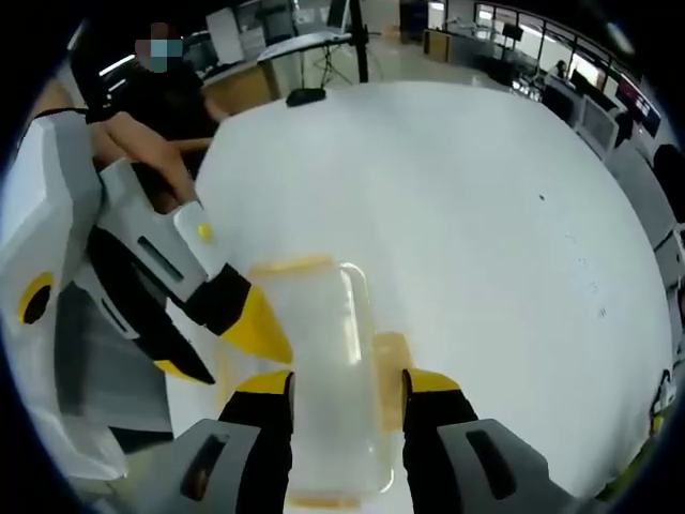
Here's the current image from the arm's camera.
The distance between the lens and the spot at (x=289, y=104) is 43.9 centimeters.
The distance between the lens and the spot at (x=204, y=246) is 7.3 centimeters.
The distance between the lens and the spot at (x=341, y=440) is 15.6 centimeters.
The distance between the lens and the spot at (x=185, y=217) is 6.7 centimeters.
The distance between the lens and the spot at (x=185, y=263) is 7.0 centimeters.
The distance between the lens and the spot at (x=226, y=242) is 26.6 centimeters.
